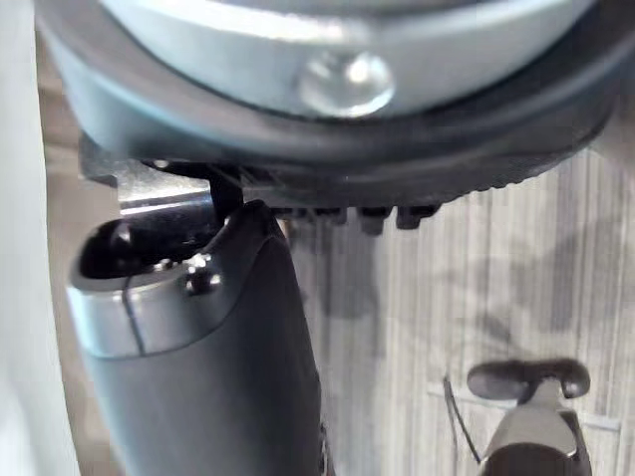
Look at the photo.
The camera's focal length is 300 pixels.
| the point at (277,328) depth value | 2.4 inches. |
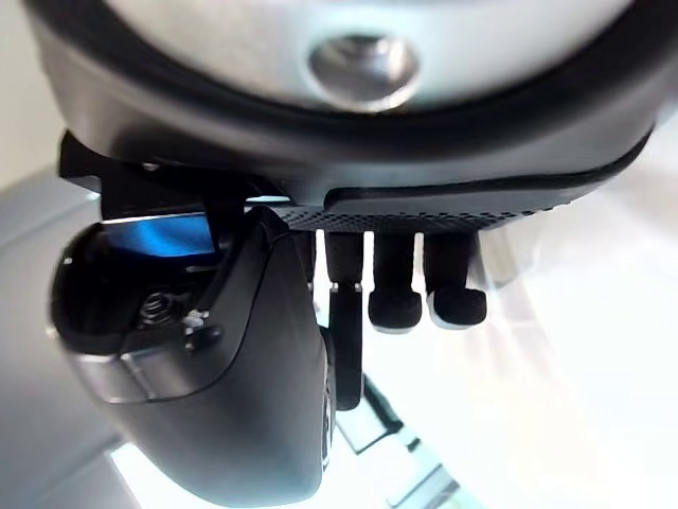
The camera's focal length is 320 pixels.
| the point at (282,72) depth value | 1.8 inches. |
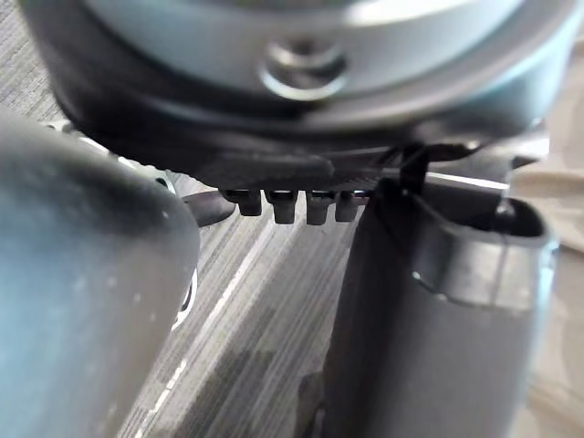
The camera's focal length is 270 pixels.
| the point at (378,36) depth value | 1.6 inches. |
